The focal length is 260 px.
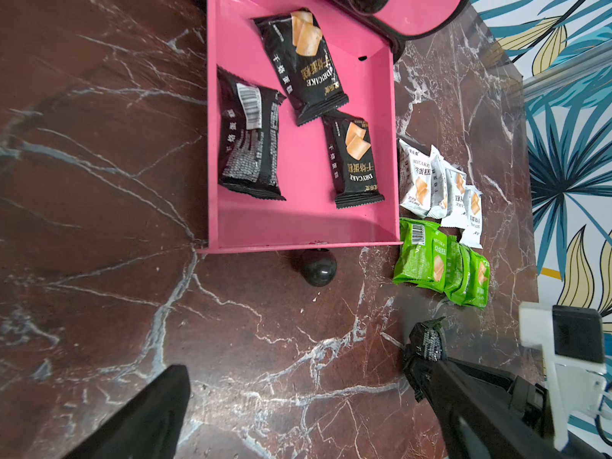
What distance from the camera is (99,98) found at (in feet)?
0.506

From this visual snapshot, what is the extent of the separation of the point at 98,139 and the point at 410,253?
0.279m

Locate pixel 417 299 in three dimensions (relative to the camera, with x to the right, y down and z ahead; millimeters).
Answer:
(135, 79, 309)

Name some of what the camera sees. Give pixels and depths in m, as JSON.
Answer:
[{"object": "open pink drawer", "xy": [301, 222], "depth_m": 0.215}]

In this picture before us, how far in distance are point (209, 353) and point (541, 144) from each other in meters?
0.851

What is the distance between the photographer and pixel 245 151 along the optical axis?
0.173 m

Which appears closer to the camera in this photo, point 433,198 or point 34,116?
point 34,116

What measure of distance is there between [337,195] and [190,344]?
0.513 feet

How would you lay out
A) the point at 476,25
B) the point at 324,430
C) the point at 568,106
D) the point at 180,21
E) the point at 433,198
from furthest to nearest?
the point at 568,106
the point at 476,25
the point at 433,198
the point at 324,430
the point at 180,21

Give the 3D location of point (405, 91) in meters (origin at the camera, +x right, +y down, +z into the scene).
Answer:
(0.132, -0.172, 0.338)

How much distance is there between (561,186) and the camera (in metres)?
0.590

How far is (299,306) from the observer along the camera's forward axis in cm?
21.7

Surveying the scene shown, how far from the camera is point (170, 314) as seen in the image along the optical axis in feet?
0.538

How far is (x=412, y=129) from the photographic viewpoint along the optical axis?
1.108 feet

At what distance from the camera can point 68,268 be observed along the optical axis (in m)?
0.140

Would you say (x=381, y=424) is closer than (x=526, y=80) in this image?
Yes

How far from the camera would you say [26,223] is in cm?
13.3

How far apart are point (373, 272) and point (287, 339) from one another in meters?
0.114
